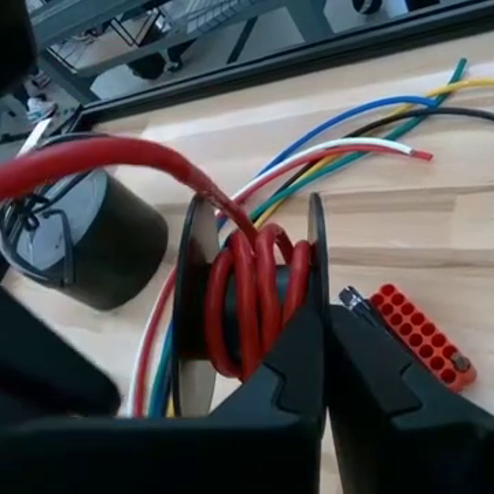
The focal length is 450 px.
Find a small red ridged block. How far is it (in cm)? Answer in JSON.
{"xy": [415, 330], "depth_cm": 22.8}
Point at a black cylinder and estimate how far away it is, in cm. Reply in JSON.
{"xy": [115, 225], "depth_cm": 34.7}
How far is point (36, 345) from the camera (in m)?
0.062
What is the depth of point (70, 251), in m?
0.320
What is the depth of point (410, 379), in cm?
6.7
